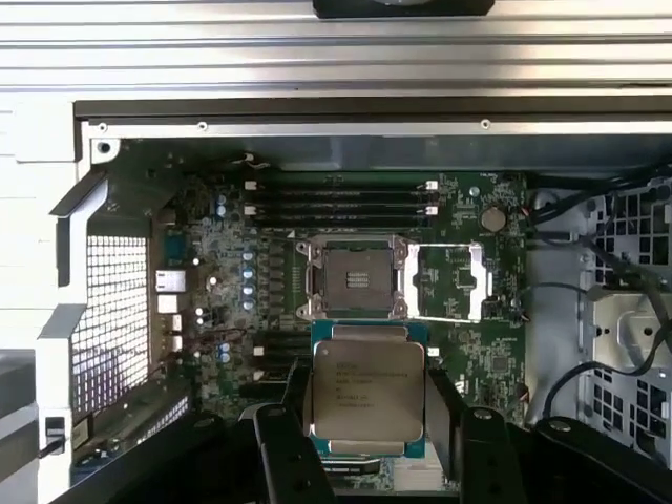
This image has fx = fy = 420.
Please tell me whether point (562, 316) or the cpu @ (366, 392) is farther from the camera. Tell me briefly. -> Of point (562, 316) and the cpu @ (366, 392), the one sitting further away is point (562, 316).
If you measured from the camera, how much farther would point (336, 80) be than point (276, 137)? I need it in inches. A rough figure will do. Tell me briefly. -> Taking point (276, 137) as the reference, point (336, 80) is farther away by 6 inches.
For this image, determine the depth of point (600, 217). I need it in inches. A rough figure will do. Tell me briefly. -> The distance between the lens and point (600, 217) is 14 inches.
